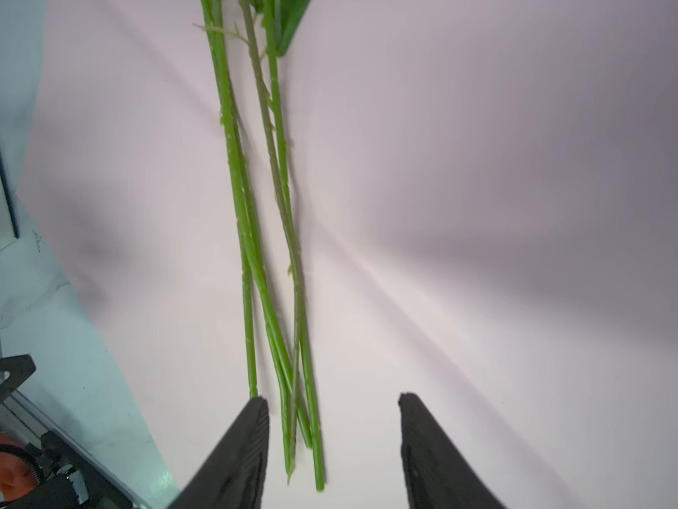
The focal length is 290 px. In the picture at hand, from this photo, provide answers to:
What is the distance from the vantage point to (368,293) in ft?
0.54

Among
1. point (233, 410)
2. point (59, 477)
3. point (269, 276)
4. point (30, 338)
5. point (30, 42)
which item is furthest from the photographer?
point (30, 338)

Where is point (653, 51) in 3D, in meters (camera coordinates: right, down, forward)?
(0.114, -0.069, 0.105)

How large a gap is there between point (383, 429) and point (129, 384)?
26.8 cm

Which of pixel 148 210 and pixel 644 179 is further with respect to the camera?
pixel 148 210

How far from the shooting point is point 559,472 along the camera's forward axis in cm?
13.6

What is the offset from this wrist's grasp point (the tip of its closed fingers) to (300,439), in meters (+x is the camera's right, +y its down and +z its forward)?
(-0.023, 0.071, 0.103)

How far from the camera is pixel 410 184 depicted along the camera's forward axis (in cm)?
14.6

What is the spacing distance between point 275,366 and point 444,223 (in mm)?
137

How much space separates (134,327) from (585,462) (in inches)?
13.22

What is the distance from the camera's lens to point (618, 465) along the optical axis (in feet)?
0.41

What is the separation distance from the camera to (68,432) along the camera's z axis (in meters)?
0.37

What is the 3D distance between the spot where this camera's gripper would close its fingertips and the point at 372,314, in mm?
74

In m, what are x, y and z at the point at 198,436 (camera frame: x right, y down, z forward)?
(-0.123, 0.147, 0.247)

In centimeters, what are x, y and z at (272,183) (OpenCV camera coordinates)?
(-4.3, -4.3, 18.1)

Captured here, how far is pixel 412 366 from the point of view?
0.519 feet

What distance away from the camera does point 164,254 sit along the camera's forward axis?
9.33 inches

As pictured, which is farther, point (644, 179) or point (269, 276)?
point (269, 276)

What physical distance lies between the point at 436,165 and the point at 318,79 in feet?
0.27

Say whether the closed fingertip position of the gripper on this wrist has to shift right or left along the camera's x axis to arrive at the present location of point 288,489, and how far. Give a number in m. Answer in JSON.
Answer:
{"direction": "left", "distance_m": 0.032}

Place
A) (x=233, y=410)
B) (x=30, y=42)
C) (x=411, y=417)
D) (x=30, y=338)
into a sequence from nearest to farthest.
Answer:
(x=411, y=417) → (x=233, y=410) → (x=30, y=42) → (x=30, y=338)

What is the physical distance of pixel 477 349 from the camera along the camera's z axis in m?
0.14

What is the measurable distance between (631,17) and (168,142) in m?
0.27

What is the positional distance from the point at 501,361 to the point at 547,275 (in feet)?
0.14

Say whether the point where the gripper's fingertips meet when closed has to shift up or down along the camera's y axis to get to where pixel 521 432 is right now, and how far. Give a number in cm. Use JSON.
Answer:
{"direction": "down", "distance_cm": 3.1}

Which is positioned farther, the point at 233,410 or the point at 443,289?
the point at 233,410

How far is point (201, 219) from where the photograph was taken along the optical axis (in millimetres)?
212
